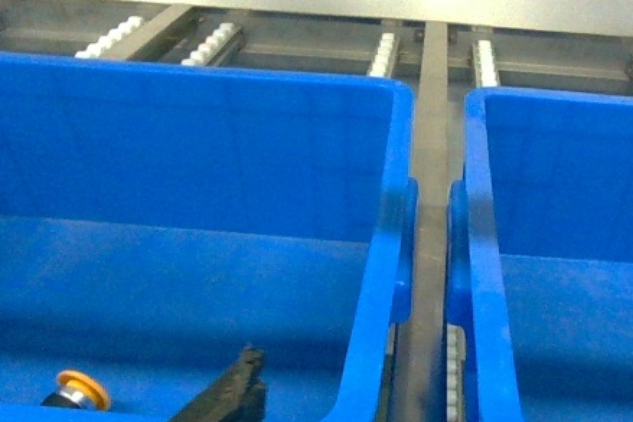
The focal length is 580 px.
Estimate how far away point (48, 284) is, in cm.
48.2
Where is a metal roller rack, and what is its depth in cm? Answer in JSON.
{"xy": [444, 58], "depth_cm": 88.1}
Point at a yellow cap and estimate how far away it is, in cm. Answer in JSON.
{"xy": [69, 378], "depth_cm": 37.7}
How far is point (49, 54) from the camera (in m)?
1.065
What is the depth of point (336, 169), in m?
0.480
